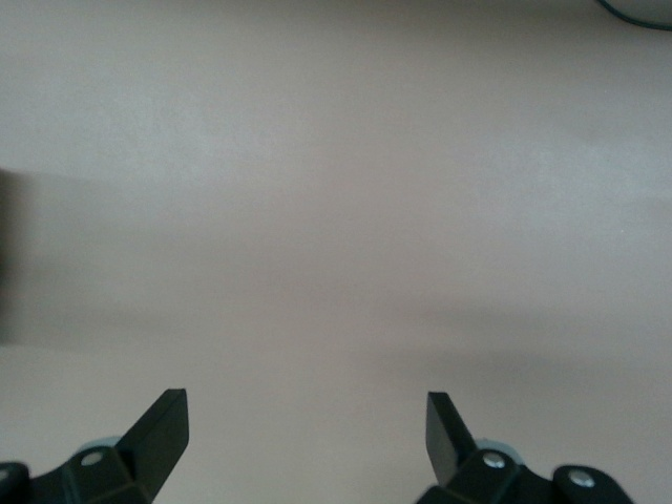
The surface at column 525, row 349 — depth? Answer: About 58.5 cm from the camera.
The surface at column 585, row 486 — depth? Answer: About 9.2 cm from the camera.
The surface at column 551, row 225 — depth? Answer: About 56.5 cm from the camera.
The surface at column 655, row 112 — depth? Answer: About 54.8 cm from the camera.
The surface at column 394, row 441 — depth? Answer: About 60.0 cm from the camera.
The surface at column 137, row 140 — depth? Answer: About 55.5 cm from the camera.
